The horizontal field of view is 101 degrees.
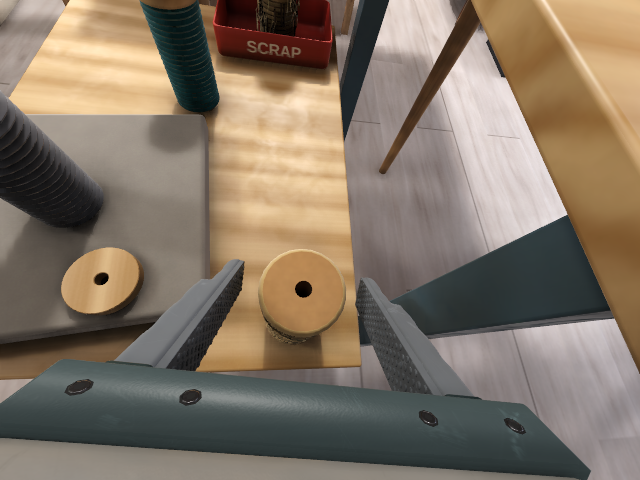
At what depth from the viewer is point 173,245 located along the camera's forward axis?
0.27m

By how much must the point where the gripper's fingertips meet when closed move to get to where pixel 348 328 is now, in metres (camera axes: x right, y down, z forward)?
(0.045, 0.062, 0.082)

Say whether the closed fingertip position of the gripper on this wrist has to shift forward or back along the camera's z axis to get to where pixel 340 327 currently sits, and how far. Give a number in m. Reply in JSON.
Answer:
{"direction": "forward", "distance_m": 0.082}

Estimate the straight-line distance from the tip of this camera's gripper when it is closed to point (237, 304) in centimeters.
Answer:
11.0

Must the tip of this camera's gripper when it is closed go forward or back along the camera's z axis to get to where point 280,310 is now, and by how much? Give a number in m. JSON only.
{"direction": "back", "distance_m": 0.042}

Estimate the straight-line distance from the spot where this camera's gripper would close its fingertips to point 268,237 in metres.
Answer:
0.13

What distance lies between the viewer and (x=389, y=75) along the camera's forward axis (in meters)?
1.36

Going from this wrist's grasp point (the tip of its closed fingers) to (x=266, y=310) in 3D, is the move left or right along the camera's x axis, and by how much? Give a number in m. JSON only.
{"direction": "left", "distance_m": 0.019}

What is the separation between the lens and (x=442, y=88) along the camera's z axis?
54.51 inches

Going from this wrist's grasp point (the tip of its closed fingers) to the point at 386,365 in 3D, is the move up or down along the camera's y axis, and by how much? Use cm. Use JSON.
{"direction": "down", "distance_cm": 2.9}

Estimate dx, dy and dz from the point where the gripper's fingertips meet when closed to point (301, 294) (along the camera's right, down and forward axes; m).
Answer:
(0.000, 0.010, 0.005)

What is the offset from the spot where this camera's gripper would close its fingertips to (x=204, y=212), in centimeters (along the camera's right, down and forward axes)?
(-11.1, -6.3, 8.2)

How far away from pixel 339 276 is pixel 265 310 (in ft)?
0.17

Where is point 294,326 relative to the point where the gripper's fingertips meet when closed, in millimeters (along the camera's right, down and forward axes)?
(-1, 19, -44)

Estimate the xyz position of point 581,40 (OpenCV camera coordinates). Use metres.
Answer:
(0.094, -0.072, 0.095)

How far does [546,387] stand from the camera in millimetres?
845

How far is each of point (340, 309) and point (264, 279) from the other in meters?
0.05

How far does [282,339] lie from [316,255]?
0.299 feet

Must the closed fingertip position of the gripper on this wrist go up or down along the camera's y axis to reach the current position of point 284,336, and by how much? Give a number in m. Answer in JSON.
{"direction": "down", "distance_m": 0.035}

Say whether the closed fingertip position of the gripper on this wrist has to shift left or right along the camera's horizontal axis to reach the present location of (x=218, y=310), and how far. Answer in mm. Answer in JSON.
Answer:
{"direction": "left", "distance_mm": 39}
